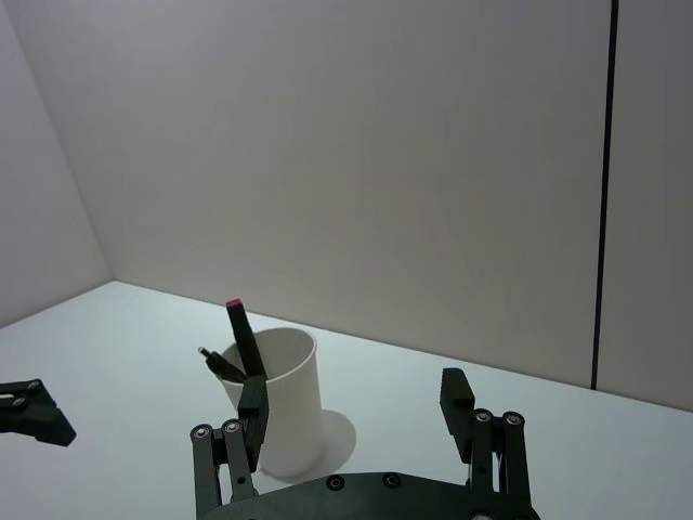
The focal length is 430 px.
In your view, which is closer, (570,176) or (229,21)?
(570,176)

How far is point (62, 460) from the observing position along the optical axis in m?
0.450

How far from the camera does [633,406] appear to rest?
387 millimetres

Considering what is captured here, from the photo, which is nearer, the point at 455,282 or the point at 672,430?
the point at 672,430

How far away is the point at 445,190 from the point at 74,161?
76.6 cm

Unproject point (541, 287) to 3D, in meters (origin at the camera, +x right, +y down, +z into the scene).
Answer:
(0.191, 0.026, 0.410)

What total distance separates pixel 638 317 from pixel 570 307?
5.4 centimetres

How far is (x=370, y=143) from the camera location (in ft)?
1.487

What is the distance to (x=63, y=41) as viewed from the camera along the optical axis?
69.0 cm

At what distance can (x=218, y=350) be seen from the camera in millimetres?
603

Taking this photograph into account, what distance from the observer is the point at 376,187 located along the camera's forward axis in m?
0.473

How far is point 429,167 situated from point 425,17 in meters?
0.133

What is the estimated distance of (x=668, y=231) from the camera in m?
0.332

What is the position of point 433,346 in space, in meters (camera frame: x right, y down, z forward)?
(0.108, 0.103, 0.514)

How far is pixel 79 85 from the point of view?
715mm

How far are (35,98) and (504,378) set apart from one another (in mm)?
922

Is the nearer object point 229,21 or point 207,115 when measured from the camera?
point 229,21

